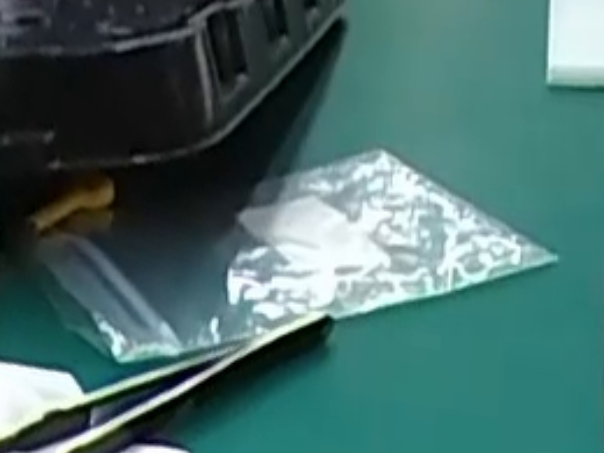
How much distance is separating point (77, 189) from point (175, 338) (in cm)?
9.2

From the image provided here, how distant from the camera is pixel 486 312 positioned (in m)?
0.369

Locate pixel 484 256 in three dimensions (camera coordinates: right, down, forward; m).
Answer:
(0.053, 0.009, 0.392)

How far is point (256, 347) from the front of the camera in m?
0.333

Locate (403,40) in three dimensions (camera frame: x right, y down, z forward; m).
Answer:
(0.064, -0.117, 0.860)

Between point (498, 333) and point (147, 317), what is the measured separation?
0.299 ft

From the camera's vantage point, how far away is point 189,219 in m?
0.414

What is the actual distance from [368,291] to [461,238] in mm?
40

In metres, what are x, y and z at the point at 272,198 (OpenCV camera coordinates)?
(-0.009, -0.009, 0.442)

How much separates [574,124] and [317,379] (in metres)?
0.271

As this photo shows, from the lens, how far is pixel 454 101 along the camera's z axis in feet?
2.904

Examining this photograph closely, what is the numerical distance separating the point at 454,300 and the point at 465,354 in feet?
0.075

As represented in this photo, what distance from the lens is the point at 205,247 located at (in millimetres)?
395

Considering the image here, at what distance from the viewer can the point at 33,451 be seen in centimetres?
30.0

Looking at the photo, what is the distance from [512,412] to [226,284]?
89 millimetres

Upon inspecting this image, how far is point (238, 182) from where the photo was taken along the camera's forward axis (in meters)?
0.446

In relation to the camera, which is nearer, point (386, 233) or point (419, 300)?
point (419, 300)

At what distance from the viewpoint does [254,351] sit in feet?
1.087

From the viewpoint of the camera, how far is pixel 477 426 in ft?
1.092
